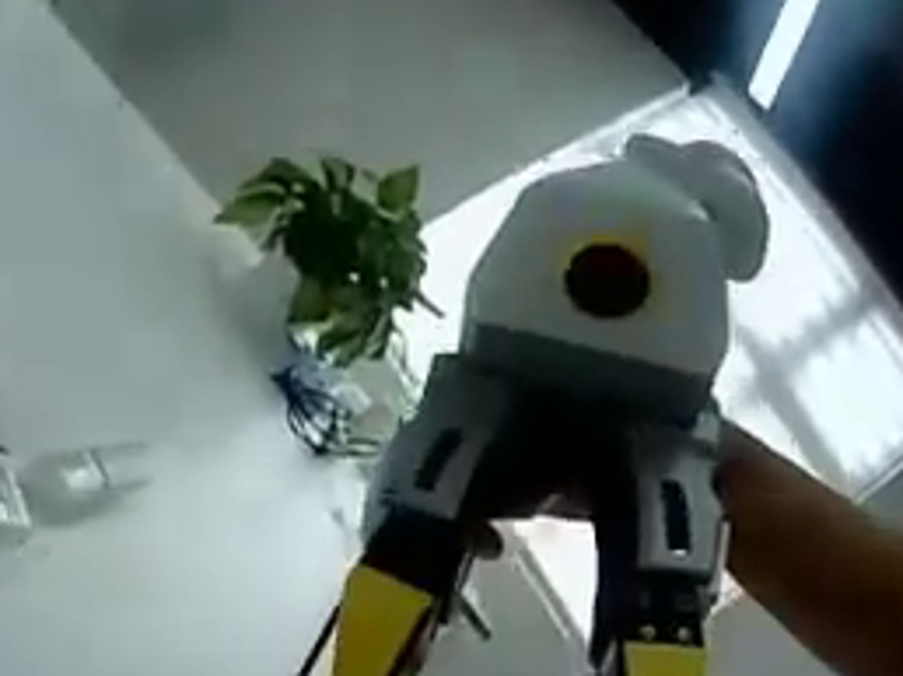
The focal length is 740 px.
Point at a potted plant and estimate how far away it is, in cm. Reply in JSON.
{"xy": [337, 222], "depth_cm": 110.2}
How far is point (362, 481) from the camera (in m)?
1.313
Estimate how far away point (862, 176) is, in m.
2.526
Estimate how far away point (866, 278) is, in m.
2.646
